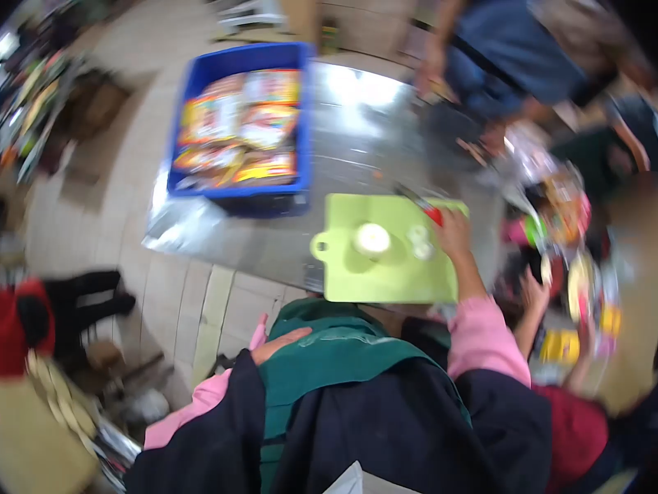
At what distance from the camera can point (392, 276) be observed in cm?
53.6

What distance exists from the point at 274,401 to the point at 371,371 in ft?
0.308

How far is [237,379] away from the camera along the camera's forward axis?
243 millimetres

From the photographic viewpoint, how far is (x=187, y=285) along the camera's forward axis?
125.1 centimetres

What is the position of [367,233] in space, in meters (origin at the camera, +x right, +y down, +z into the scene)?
(0.080, -0.028, 0.526)

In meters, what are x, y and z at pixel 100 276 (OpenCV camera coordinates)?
(-1.617, 0.193, 1.232)

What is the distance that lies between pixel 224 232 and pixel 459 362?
1.801ft

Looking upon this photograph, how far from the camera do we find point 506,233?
24.69 inches

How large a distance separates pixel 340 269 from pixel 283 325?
0.765 ft

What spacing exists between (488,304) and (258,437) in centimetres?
39.1

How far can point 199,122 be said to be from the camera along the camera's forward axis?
1.523ft

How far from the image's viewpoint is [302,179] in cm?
45.8

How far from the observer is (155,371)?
4.085 ft

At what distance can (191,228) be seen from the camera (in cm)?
55.0

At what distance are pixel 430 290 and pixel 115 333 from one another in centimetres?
189.1

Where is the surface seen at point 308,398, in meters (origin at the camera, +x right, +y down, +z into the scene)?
(-0.017, 0.133, 0.193)

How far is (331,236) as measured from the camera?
553mm

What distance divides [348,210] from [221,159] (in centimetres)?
29.3
